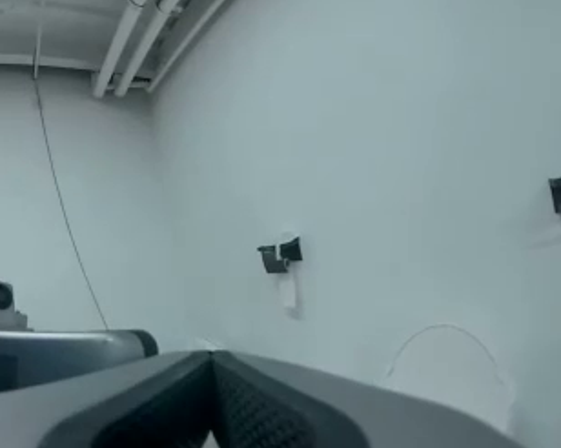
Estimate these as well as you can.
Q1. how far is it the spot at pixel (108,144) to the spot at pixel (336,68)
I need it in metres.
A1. 1.683 m.

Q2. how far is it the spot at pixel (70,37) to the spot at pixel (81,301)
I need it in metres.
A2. 1.970 m.

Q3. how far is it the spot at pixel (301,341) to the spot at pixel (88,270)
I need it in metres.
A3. 1.402 m.

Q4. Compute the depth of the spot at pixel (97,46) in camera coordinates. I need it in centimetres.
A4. 157.4 cm.

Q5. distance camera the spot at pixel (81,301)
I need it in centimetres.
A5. 143.9 cm.

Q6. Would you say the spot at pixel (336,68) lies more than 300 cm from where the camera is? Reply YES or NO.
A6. NO.

